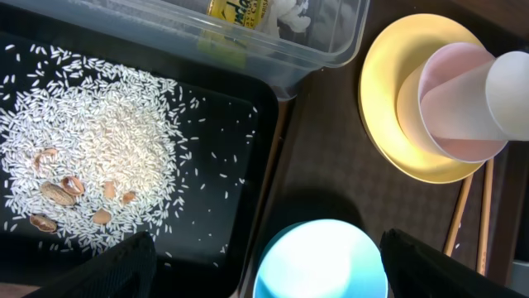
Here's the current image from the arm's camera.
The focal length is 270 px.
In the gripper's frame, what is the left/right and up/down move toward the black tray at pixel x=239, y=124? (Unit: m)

0.026 meters left / 0.020 meters down.

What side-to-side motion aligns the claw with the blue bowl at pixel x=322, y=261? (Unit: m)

0.056 meters right.

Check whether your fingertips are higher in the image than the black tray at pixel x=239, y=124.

No.

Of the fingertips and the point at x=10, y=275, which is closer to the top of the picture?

The fingertips.

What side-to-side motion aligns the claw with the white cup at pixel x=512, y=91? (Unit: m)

0.210 meters right.

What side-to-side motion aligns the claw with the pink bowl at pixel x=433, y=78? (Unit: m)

0.180 meters right.

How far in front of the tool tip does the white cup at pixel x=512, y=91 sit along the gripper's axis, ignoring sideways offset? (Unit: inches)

6.1 inches.

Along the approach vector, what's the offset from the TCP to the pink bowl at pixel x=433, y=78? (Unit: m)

0.222 meters.

